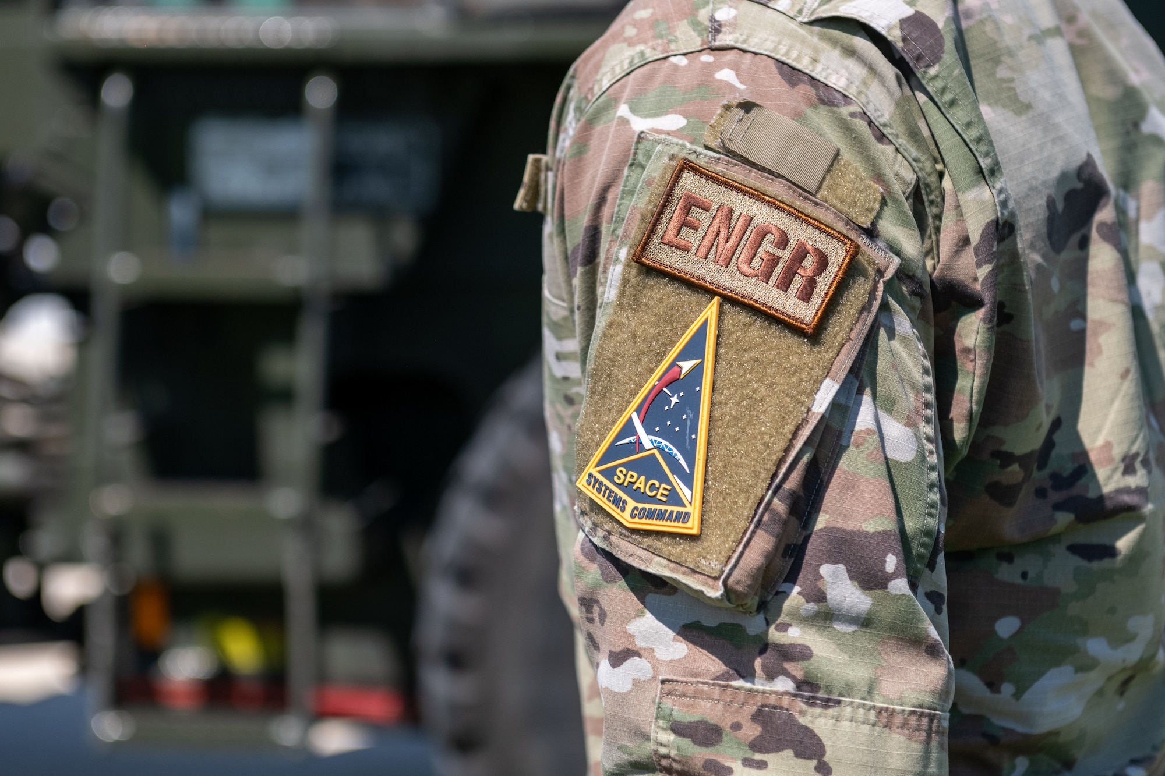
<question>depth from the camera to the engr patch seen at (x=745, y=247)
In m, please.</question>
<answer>Around 0.688 m.</answer>
